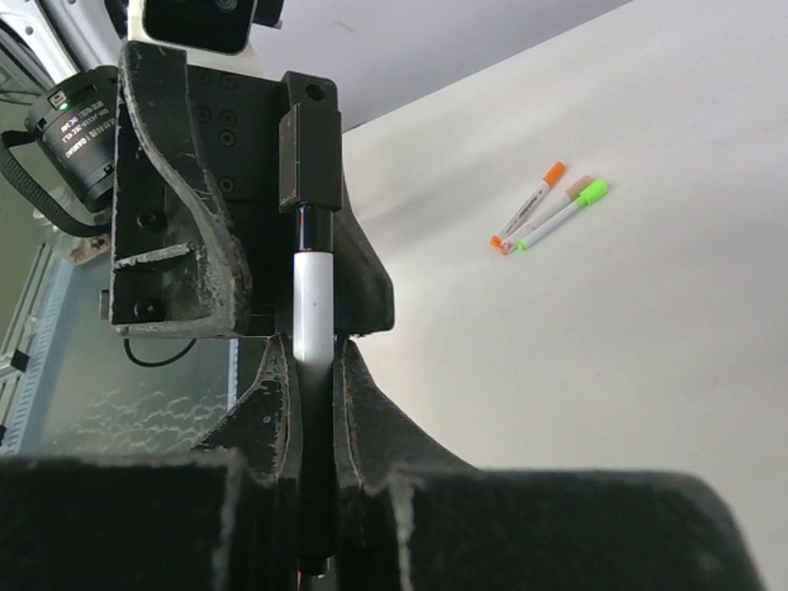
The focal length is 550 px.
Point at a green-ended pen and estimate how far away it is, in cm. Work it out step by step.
Pixel: (592, 194)
Endpoints: (518, 249), (606, 183)
Span in the image = sqrt((606 - 518)^2 + (249 - 183)^2) = 110 px
Actual span ≈ 11.0 cm
Depth = focal length * actual span / span in the image = 550 * 11.0 / 110 = 55.0 cm
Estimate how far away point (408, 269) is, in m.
0.609
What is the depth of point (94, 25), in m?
0.351
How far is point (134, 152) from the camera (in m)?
0.180
